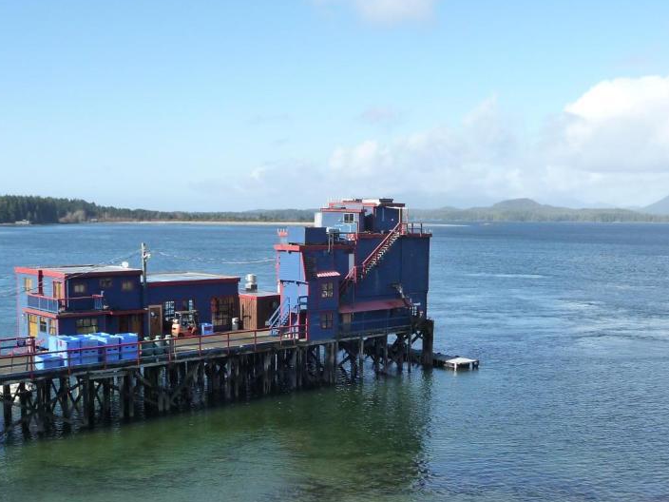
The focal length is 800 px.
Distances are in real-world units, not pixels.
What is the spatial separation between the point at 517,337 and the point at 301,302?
24859 millimetres

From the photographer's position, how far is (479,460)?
3410 centimetres

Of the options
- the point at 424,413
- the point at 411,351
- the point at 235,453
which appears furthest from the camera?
the point at 411,351

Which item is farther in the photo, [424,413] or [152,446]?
[424,413]

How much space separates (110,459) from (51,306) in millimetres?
10323

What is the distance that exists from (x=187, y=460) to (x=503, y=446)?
46.4 ft

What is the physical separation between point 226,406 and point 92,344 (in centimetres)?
836

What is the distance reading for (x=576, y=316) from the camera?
78.6m

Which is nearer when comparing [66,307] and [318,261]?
[66,307]

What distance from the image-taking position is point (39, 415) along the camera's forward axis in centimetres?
3639

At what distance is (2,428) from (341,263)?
2154 centimetres

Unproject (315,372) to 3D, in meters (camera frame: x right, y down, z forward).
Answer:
(-1.22, 7.57, 49.46)

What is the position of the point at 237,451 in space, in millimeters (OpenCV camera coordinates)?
(-4306, 8843, 34733)

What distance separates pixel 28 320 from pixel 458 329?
1495 inches

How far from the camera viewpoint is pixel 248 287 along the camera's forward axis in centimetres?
5096

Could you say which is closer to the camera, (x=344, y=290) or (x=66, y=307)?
(x=66, y=307)

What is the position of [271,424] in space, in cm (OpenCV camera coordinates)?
(-315, 864, 3926)

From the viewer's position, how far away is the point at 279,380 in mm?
47626

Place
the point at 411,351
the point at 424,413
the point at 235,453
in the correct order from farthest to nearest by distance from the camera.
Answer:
the point at 411,351, the point at 424,413, the point at 235,453

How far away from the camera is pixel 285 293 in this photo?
47.6 metres

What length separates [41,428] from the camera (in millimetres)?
36273

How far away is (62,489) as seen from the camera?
29.1m

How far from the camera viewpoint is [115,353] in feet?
127
